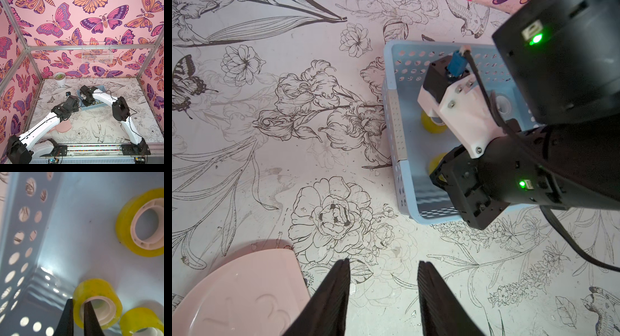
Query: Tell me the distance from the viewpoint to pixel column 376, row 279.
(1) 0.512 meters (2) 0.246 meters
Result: 2
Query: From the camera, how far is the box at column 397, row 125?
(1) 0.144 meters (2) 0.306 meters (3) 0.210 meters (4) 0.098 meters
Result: 3
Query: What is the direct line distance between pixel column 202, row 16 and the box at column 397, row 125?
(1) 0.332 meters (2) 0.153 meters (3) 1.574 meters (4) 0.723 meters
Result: 1
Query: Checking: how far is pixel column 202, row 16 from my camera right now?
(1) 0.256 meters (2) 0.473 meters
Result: 1
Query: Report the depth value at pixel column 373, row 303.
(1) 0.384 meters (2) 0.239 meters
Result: 2
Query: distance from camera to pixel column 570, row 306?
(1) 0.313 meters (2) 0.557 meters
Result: 1
